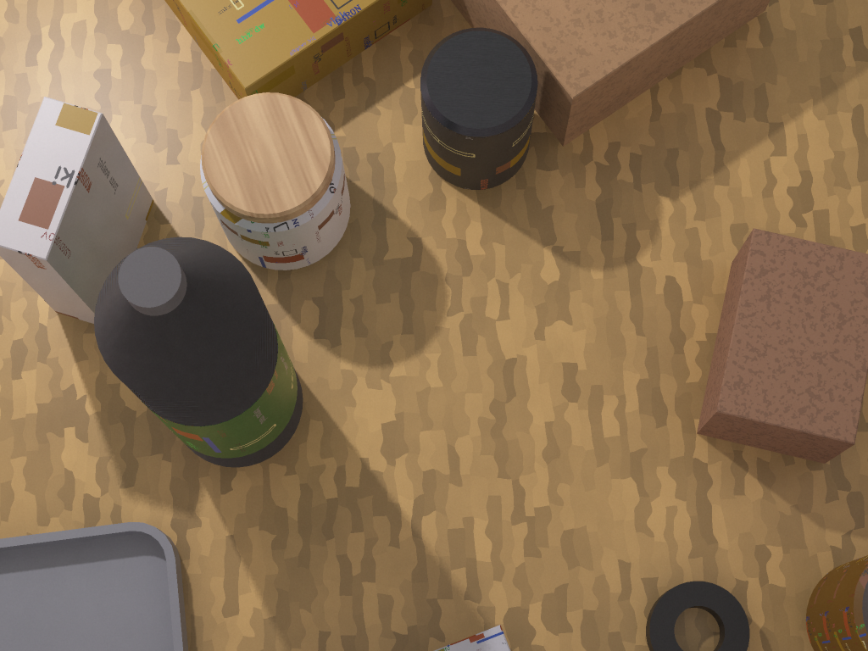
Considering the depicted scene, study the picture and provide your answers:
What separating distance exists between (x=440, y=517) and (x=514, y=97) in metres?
0.276

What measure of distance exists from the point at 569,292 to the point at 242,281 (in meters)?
0.314

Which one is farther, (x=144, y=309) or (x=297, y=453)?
(x=297, y=453)

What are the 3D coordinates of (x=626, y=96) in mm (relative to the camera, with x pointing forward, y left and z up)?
(1064, -133, 158)

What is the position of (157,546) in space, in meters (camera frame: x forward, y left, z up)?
(1.008, 0.181, -0.144)

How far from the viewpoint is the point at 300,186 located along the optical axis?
0.951 metres

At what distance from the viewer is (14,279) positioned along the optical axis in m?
1.056

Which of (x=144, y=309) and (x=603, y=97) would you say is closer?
(x=144, y=309)

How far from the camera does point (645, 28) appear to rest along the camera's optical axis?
1000mm

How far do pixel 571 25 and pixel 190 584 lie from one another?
44.0 cm

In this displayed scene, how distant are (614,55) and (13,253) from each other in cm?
39.6

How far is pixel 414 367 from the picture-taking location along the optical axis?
1.038 meters

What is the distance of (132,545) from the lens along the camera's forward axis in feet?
3.309

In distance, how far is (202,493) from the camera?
3.344ft

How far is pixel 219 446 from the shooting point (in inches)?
36.96

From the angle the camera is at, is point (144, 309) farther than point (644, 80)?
No

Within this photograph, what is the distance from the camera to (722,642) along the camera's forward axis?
3.204ft
